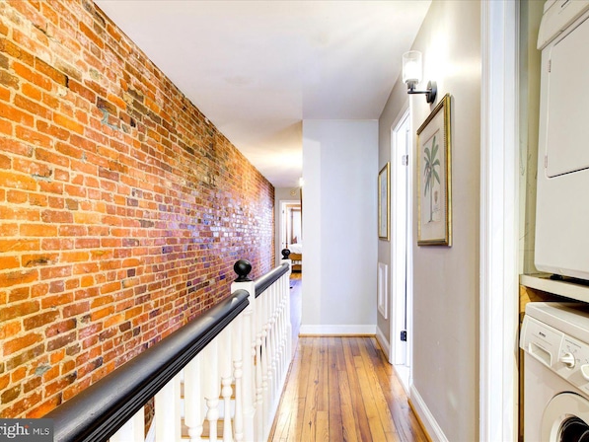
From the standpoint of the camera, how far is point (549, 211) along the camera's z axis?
101 cm

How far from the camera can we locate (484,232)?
120 cm

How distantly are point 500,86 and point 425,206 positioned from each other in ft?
2.93

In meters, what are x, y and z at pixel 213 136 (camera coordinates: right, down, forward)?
(-0.93, -0.97, 3.93)

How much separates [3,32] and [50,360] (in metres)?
1.34

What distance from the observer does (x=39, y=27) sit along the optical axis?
1.47m

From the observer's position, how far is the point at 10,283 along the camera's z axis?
52.0 inches

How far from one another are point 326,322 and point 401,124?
86.5 inches

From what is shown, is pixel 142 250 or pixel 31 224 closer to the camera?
pixel 31 224

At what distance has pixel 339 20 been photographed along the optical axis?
6.48ft

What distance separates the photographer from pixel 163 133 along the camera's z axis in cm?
262

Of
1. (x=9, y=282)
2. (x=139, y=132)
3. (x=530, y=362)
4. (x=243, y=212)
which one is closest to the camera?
(x=530, y=362)

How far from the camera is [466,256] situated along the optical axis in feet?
4.70

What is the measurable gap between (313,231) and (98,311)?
7.75ft

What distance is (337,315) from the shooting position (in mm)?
3765

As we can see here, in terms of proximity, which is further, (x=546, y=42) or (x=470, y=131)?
(x=470, y=131)

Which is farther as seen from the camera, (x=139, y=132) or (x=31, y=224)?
(x=139, y=132)

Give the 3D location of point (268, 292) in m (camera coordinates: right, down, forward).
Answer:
(-0.16, 0.43, 2.08)

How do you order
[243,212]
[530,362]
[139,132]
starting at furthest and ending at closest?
[243,212] > [139,132] > [530,362]

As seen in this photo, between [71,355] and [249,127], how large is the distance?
9.82 ft

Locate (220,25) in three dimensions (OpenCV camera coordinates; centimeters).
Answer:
(-44, -116, 203)

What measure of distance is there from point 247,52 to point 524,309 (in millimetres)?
2173

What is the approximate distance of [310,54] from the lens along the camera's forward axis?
93.0 inches
